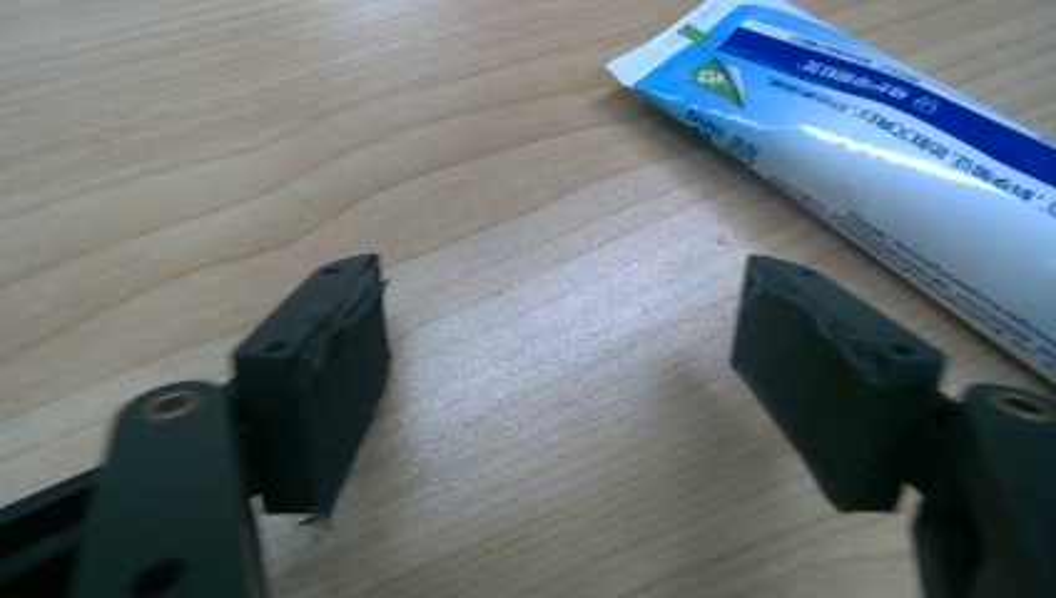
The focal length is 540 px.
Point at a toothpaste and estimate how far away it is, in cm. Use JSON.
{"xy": [872, 150], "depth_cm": 11.2}
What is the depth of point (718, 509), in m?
0.104
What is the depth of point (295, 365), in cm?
6.6
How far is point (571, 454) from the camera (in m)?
0.105
